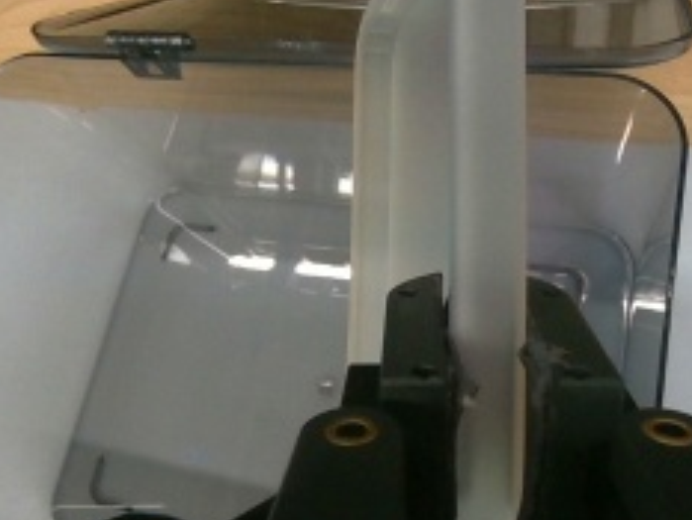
Q1. In this picture, how far from the camera is pixel (149, 248) (centimeters)? Round it. Format: JSON
A1. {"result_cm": 31}

Q2. Is pixel (307, 81) nearer to the point the photo was taken from than pixel (506, 49)? Format: JSON
A2. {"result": false}

Q3. Which is nearer in depth, pixel (54, 37) or pixel (144, 307)? Format: JSON
A3. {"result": "pixel (54, 37)"}

Q4. What's the as-the-crow-flies distance from pixel (307, 81) to pixel (54, 479) (centimeters)? Round it. Format: JSON
A4. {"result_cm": 20}

Q5. I want the depth gap: how far behind pixel (657, 141) is pixel (54, 479) (centimeters)? Round it. Format: JSON
A5. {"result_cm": 11}

Q6. Any idea how far pixel (506, 49) is from pixel (54, 37) (centimeters)? Round it. Format: JSON
A6. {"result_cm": 20}

